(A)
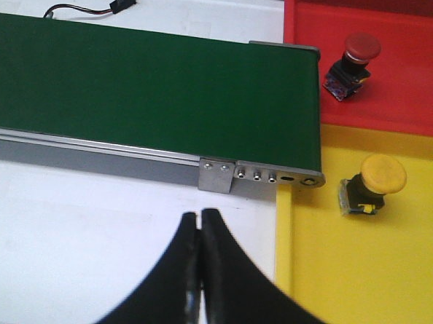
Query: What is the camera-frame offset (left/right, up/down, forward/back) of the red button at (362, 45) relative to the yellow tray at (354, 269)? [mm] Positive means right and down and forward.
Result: (30, -224, 49)
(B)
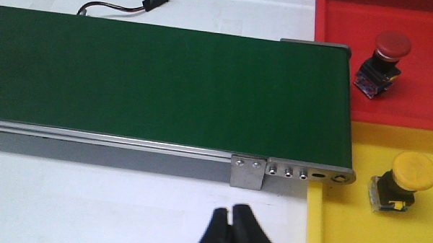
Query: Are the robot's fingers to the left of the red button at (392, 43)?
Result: Yep.
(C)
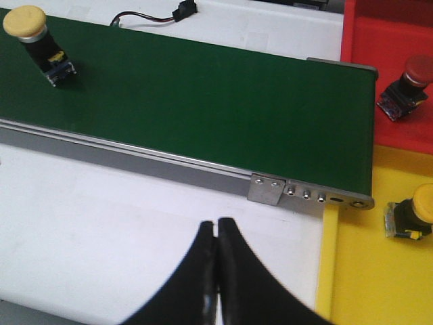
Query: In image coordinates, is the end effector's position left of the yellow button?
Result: Yep.
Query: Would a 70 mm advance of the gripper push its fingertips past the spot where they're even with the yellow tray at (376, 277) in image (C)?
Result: Nope.
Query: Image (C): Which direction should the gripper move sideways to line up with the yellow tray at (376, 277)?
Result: right
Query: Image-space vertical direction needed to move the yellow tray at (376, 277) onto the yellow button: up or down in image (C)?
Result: up
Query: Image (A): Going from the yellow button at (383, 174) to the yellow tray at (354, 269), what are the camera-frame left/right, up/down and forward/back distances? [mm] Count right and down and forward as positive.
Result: (-14, 91, 26)
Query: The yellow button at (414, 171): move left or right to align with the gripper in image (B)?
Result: left
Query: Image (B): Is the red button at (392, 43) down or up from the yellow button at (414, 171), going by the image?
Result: up
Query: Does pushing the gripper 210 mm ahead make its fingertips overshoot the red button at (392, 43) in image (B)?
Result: Nope.
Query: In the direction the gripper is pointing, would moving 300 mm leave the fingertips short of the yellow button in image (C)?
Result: Nope.
